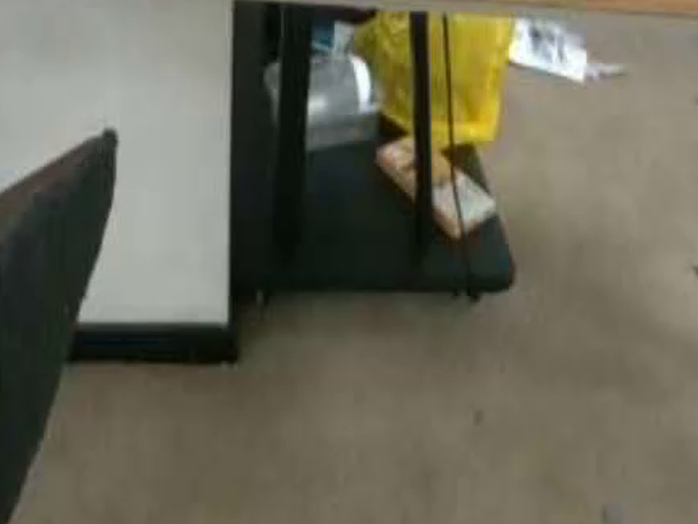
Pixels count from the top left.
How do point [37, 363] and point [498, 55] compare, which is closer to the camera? Point [37, 363].
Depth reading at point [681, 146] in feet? 5.4 ft.
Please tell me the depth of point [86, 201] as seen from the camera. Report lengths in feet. 0.4 ft.
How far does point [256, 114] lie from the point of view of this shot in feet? 3.7 ft.
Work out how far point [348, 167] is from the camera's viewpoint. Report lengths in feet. 4.5 ft.
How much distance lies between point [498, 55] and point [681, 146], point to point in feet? 1.7 ft.
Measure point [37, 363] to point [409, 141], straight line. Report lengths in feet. 4.2 ft.
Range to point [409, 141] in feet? 4.4 ft.
